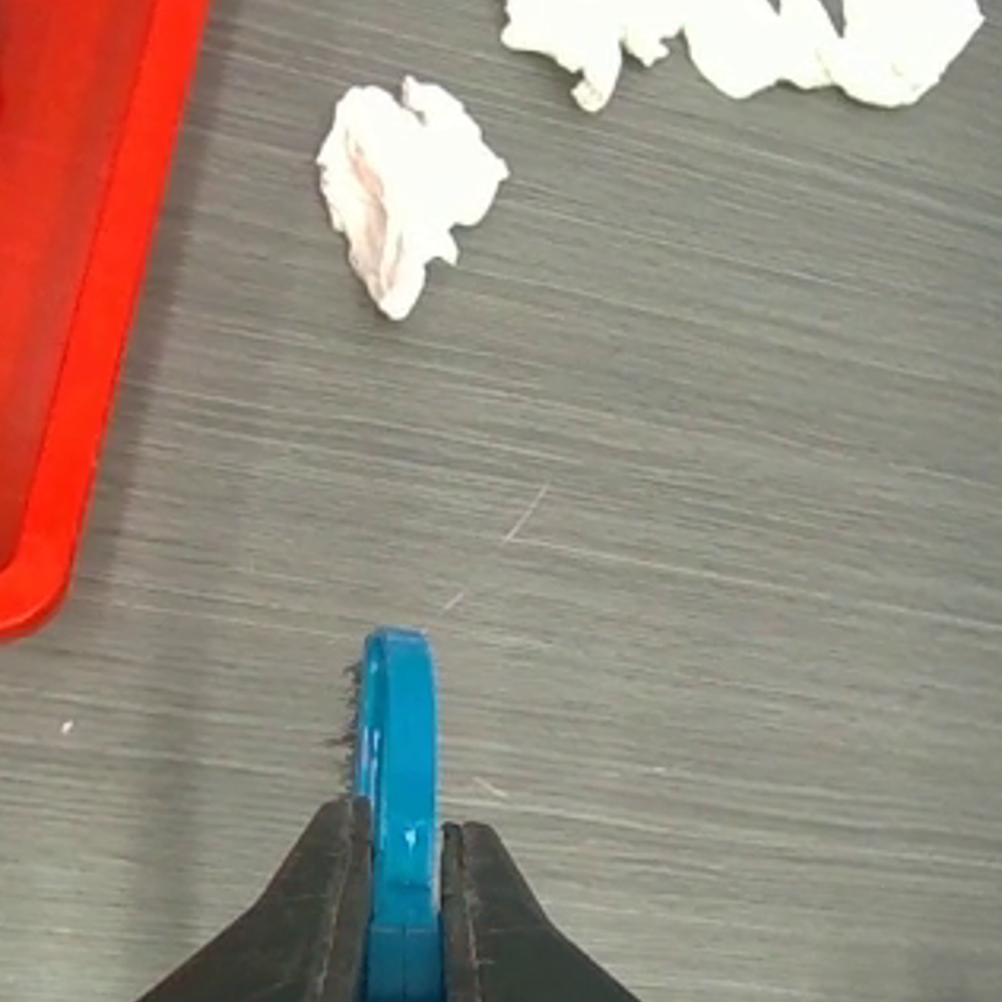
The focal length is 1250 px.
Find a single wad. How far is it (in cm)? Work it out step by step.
Pixel: (410, 188)
Opposite edges: (331, 128), (455, 237)
Size in pixels = √((455 - 331)² + (237 - 128)²) = 165 px
Actual size ≈ 5.6 cm
Depth = focal length · actual size / size in pixels = 1250 · 5.6 / 165 = 42.4 cm
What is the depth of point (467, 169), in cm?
43.2
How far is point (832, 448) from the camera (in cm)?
45.6
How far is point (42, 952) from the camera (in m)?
0.351
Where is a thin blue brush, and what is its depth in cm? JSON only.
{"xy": [401, 721], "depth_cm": 12.9}
